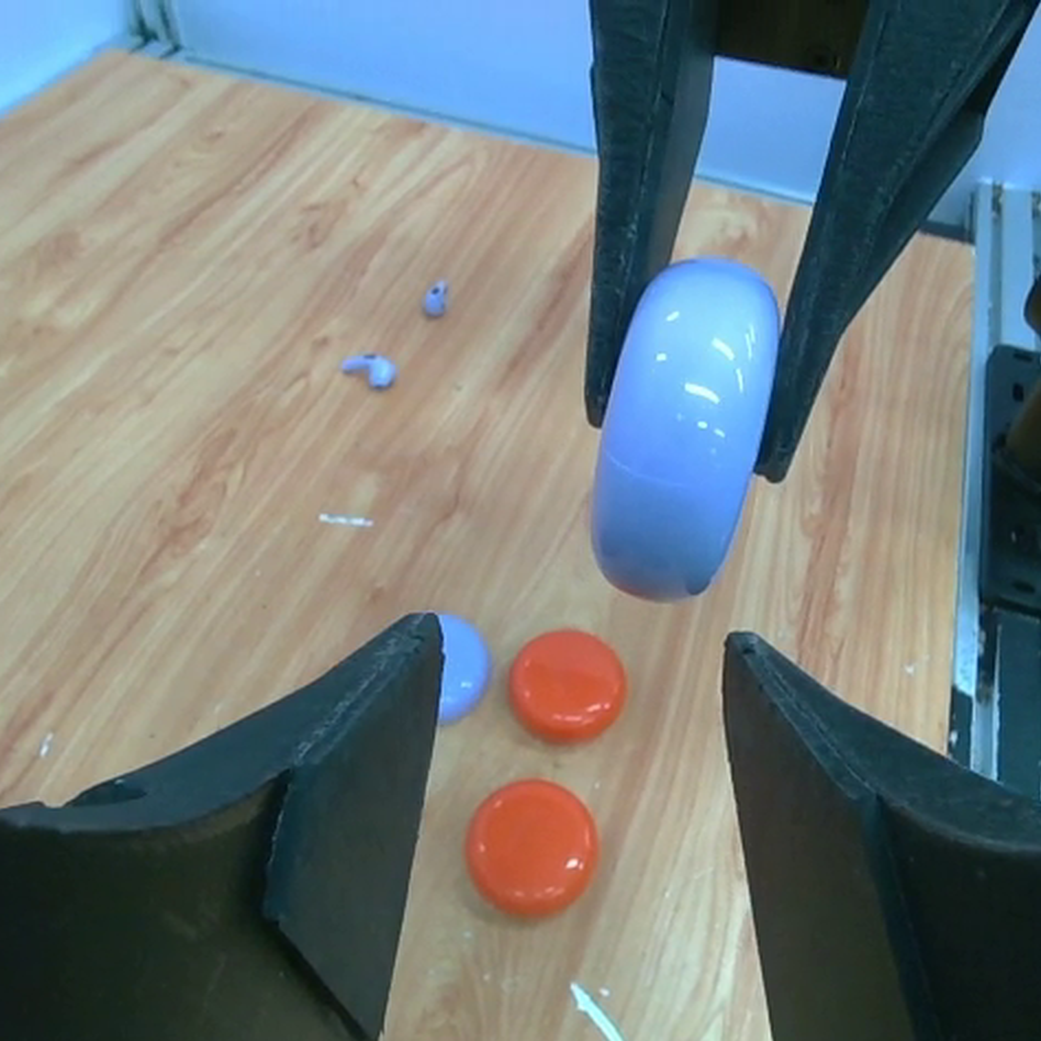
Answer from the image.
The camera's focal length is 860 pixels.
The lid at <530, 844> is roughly 5cm across.
